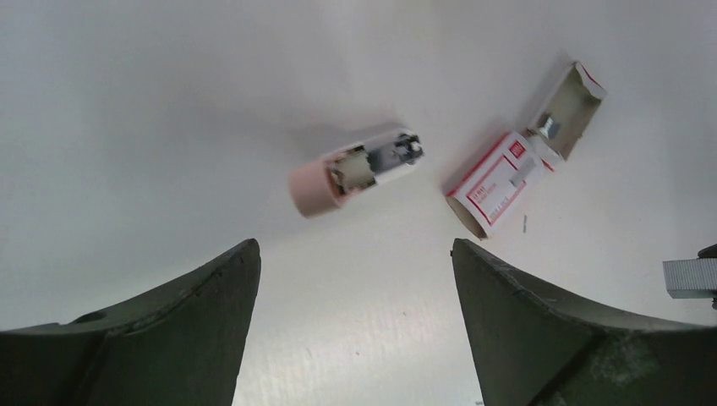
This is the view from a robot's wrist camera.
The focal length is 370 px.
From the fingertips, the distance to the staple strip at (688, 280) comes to 12.4 centimetres.
